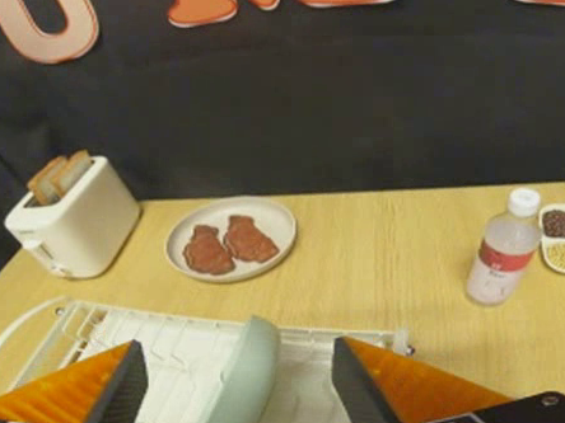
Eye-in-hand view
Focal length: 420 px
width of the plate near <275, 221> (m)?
around 0.200 metres
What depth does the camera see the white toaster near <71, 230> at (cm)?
around 59.4 centimetres
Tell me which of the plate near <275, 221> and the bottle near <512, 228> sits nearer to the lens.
the bottle
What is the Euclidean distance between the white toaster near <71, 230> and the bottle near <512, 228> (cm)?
around 56.6 centimetres
